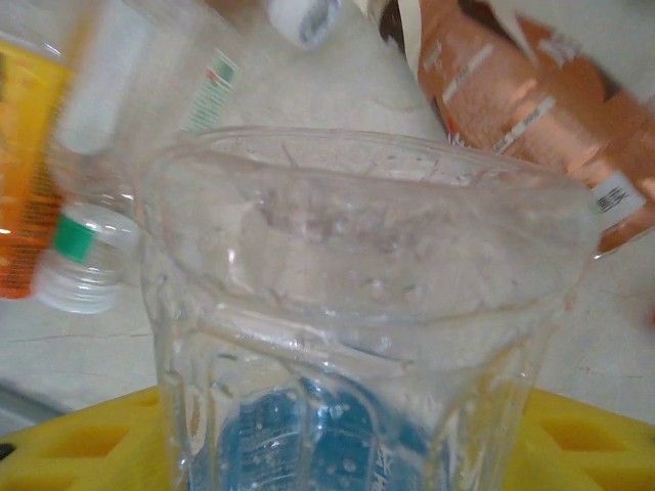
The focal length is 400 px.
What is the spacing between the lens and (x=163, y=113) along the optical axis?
0.224 metres

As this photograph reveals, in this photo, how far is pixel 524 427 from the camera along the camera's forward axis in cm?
6.6

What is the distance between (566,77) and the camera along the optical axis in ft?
0.466

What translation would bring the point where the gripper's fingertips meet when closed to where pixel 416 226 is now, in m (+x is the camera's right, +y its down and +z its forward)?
(0.047, -0.046, 0.115)

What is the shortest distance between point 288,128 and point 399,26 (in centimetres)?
7.5

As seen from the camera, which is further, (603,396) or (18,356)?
(18,356)

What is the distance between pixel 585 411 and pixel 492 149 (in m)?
0.109

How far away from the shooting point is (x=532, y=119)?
14.2 centimetres

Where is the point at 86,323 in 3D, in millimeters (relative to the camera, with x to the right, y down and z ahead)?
(-147, 48, 249)

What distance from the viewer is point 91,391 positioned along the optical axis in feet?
0.824

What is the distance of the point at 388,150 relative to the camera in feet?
0.685

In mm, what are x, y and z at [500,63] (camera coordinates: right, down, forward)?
(65, -67, 146)

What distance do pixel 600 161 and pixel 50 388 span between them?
31.9 cm

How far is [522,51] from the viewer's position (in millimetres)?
145

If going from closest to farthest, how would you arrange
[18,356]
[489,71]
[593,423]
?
[593,423]
[489,71]
[18,356]

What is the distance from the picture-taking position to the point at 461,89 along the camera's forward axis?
6.13 inches

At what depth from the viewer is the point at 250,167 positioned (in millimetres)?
221

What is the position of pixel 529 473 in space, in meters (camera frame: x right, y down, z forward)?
(0.032, 0.035, 0.061)

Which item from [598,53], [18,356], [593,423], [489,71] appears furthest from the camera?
[18,356]

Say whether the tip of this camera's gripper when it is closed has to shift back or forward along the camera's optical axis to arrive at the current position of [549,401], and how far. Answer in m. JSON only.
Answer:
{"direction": "back", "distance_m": 0.018}

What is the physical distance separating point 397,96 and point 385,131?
0.019m

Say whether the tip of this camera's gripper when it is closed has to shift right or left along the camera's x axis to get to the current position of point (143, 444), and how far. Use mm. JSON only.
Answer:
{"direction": "left", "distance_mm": 30}

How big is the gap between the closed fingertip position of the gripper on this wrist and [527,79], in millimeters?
129

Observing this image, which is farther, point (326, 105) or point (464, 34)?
point (326, 105)

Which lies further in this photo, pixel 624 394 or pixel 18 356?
pixel 18 356

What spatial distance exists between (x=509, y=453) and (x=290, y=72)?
20.3 centimetres

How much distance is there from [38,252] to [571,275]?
0.273 metres
